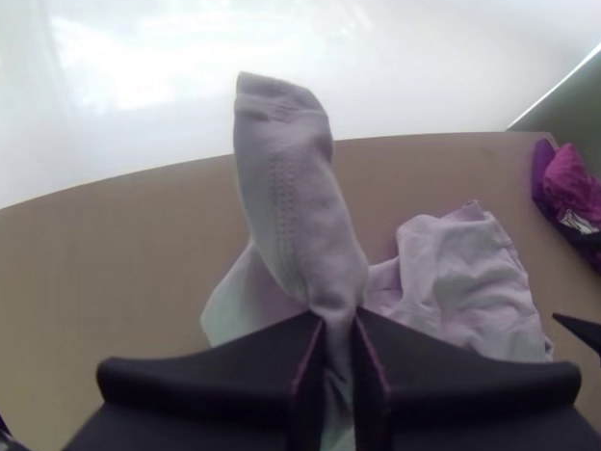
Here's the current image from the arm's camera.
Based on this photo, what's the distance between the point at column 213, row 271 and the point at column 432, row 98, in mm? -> 671 mm
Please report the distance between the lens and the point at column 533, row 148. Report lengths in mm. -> 546 mm
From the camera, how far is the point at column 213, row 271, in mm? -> 310 mm
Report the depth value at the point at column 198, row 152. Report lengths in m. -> 0.658 m
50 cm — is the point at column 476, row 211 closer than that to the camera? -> Yes
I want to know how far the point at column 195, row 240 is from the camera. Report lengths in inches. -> 12.5 in
